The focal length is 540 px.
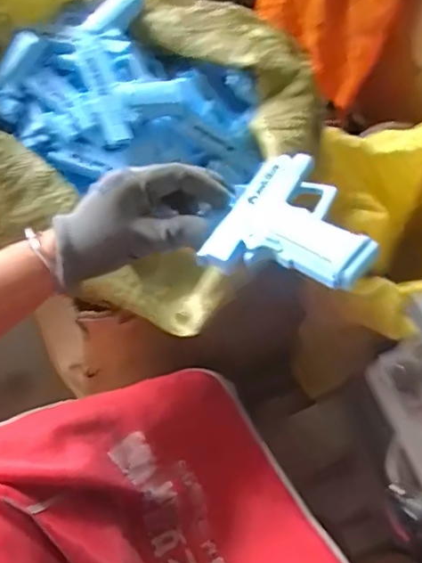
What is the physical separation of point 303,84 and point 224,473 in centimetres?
47.5

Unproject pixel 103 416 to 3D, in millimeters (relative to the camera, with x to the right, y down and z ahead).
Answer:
(-122, 150, 612)

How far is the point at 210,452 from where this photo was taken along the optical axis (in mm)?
697

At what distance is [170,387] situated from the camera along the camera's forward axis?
27.16 inches

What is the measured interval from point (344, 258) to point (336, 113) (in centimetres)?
67.0

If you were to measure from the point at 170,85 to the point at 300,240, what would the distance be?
0.319 metres

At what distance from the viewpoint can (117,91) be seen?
1.951 ft

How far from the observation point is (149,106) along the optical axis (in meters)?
0.593

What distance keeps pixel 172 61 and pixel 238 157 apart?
0.547 ft

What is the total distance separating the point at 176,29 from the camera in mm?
634

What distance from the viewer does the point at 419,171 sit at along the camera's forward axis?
752 millimetres

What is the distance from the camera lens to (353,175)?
2.511 ft

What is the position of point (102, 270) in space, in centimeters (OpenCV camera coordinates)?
(-8.3, -0.9, 40.3)

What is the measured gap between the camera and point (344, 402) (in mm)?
1092

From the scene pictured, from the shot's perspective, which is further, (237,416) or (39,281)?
(237,416)

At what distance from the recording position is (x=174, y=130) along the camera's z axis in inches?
24.11

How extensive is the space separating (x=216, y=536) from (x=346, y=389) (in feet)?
1.630

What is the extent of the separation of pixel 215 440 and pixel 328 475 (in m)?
0.508

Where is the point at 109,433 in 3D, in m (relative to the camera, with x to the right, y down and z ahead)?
(-0.113, 0.165, 0.601)
